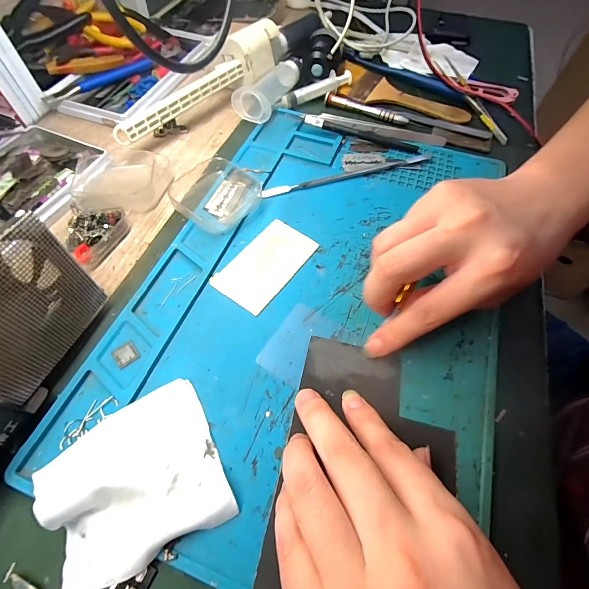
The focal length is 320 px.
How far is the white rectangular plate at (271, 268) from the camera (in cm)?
24.8
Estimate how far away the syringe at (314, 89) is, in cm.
35.8
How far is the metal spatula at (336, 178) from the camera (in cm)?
29.8
